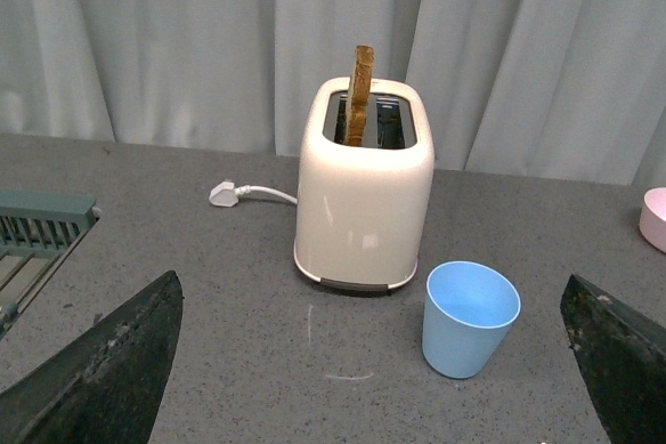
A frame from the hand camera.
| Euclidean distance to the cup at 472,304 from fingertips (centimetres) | 36 |
